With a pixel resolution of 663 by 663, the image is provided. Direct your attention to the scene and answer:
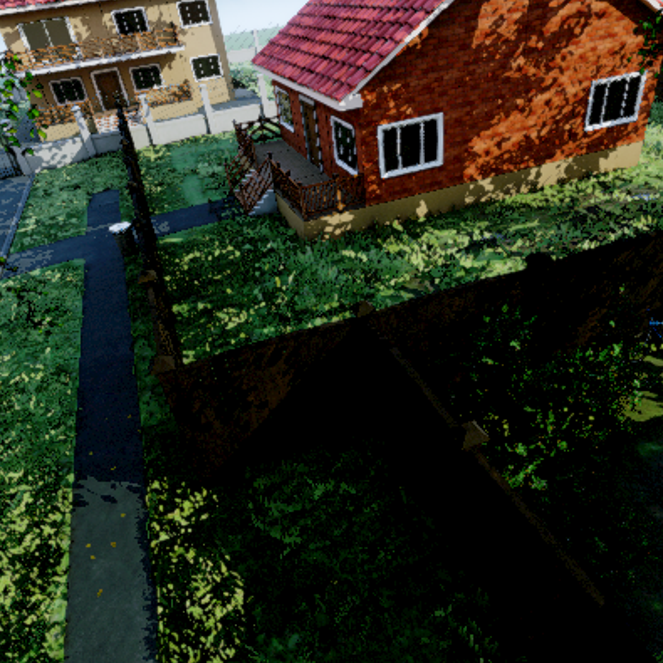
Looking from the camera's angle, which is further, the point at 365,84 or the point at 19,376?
the point at 365,84

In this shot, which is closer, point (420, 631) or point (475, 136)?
point (420, 631)

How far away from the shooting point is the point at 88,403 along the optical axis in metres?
11.3

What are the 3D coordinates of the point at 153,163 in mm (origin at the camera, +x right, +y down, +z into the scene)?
(-8573, -7872, 27518)

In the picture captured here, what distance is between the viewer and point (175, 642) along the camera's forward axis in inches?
258

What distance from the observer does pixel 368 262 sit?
15.0m

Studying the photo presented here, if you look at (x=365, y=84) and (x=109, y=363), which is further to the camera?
(x=365, y=84)

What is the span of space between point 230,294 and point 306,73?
770 cm

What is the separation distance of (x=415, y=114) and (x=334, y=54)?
3.24 metres

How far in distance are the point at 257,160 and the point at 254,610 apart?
19.0m

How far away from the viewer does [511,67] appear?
16255 millimetres

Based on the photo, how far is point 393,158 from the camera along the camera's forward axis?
16351 mm

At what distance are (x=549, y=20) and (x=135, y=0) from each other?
29785mm

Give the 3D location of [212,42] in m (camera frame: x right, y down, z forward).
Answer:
(-7.88, -18.78, 38.92)

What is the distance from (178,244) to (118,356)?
634cm

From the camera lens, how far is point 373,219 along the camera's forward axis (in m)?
17.0

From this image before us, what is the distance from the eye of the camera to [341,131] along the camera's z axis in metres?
17.3

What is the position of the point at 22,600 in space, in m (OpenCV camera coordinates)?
(-4.47, 3.89, 7.37)

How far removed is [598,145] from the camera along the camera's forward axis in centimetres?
1840

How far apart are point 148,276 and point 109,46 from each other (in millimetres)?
30818

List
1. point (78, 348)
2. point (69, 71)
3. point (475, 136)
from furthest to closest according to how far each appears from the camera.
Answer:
point (69, 71), point (475, 136), point (78, 348)

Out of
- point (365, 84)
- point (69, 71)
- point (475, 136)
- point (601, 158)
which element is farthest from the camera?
point (69, 71)

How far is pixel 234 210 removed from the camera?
793 inches
